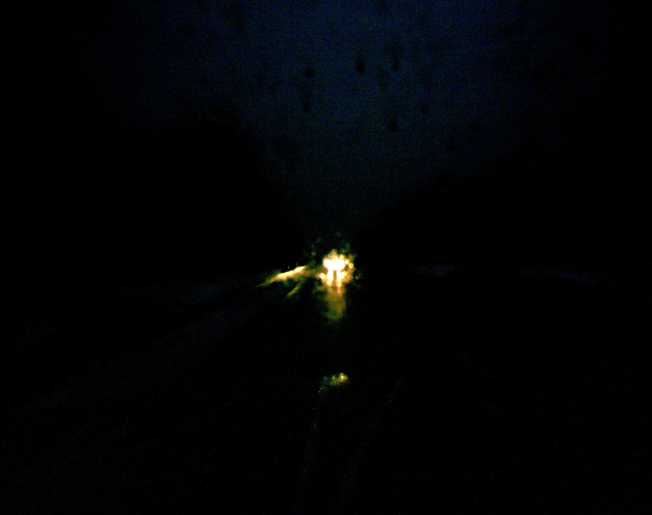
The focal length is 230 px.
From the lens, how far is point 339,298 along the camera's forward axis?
31.6 feet

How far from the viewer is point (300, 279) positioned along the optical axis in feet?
55.7

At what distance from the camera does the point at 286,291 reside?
11.2 metres

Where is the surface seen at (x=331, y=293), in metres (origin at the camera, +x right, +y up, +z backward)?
(0.23, -1.62, -11.12)

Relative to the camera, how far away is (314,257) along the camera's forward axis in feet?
197

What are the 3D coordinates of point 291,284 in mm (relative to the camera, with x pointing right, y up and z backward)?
(-2103, -1420, -13643)

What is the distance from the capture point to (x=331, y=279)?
60.4 feet

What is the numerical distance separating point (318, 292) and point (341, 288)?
2138 millimetres

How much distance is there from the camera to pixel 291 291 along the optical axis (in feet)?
38.0

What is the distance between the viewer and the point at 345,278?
756 inches

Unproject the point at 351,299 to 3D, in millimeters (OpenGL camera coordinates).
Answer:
(955, -1599, -9177)

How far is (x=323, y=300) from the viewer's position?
9.42 metres

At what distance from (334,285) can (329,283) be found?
1.24m

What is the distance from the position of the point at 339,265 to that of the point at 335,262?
77 centimetres

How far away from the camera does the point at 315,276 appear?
19.9 meters
